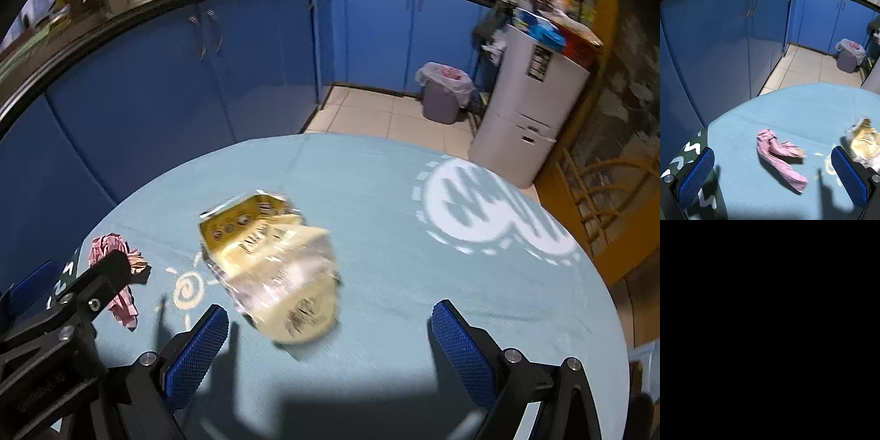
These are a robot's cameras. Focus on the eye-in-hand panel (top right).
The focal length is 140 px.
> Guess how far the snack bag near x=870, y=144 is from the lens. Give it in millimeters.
130 mm
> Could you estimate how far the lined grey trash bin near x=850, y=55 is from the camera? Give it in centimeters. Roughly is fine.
117 cm
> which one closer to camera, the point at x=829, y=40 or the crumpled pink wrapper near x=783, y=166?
The crumpled pink wrapper near x=783, y=166
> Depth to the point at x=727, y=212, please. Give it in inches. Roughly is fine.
4 in
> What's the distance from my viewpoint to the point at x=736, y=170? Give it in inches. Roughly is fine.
5 in
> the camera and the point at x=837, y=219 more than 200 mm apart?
No
